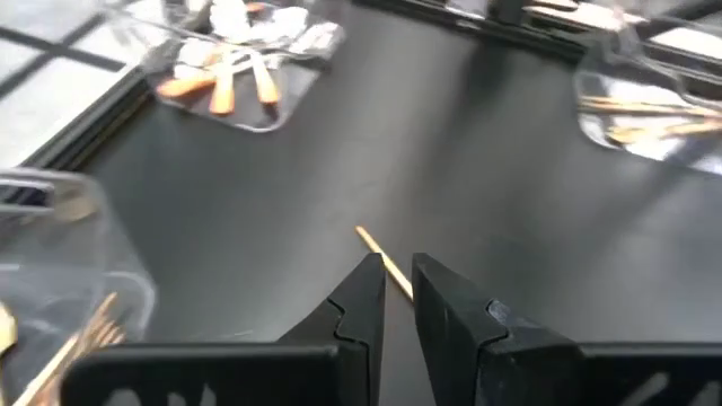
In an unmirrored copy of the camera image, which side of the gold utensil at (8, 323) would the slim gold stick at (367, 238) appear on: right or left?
right

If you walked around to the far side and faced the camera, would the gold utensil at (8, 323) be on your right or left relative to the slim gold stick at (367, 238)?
right

